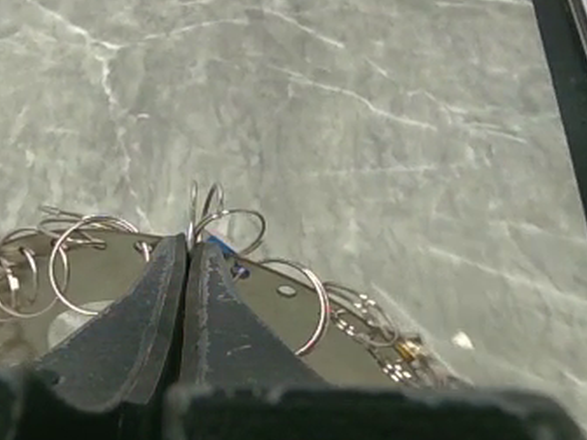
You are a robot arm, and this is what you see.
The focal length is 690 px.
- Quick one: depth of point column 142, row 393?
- about 7.2 centimeters
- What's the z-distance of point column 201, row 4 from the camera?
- about 55.6 centimeters
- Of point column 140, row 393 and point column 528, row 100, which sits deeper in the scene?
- point column 528, row 100
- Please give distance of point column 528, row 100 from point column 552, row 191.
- about 7.6 centimeters
